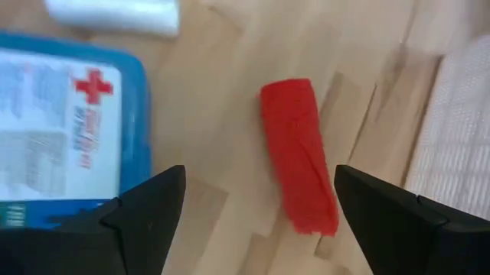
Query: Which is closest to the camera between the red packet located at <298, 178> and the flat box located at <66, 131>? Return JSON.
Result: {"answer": "flat box"}
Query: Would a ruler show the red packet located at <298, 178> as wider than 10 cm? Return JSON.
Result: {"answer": false}
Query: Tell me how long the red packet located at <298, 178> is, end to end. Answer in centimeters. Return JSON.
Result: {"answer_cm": 11.8}
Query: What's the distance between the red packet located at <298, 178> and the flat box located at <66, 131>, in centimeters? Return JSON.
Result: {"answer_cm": 14.6}
